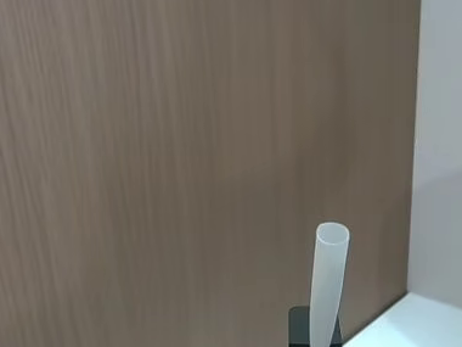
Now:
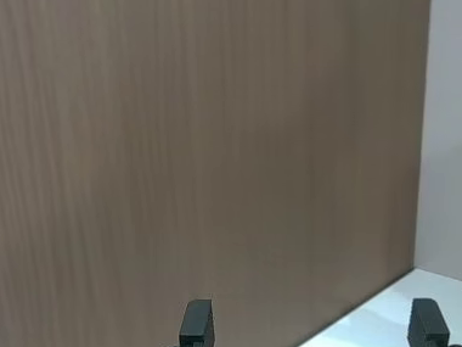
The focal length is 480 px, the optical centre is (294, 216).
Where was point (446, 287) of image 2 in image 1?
[437, 313]
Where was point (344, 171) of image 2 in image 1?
[334, 211]
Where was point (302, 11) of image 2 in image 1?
[287, 66]
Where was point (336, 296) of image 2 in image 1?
hidden
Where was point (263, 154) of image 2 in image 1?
[250, 209]
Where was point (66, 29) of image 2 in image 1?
[49, 124]
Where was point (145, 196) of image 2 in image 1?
[133, 267]
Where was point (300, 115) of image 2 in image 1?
[288, 165]
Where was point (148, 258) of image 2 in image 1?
[138, 324]
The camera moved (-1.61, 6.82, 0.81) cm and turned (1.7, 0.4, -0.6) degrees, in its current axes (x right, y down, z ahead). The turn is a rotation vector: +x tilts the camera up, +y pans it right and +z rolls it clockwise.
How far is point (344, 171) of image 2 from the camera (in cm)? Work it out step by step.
In image 1: (334, 211)
Lens distortion: small
Without the rotation = (334, 211) rotated by (-1.7, -0.4, 0.6) degrees = (331, 226)
Shift in y = 226 - 171 = 55 px
Pixels from centre = 226 - 216 = 10 px
Depth = (focal length × move down - pixels from centre × move ahead) / shift = (480 × 6.82 - 10 × 0.81) / 55 = (3273.6 - 8.1) / 55 = 3265.5 / 55 = 59.4 cm
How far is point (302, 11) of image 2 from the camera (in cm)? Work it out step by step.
In image 1: (287, 66)
Lens distortion: small
Without the rotation = (287, 66) rotated by (-1.7, -0.4, 0.6) degrees = (285, 81)
Shift in y = 81 - 11 = 70 px
Pixels from centre = 81 - 216 = -135 px
Depth = (focal length × move down - pixels from centre × move ahead) / shift = (480 × 6.82 - (-135) × 0.81) / 70 = (3273.6 - (-109.35)) / 70 = 3382.95 / 70 = 48.3 cm
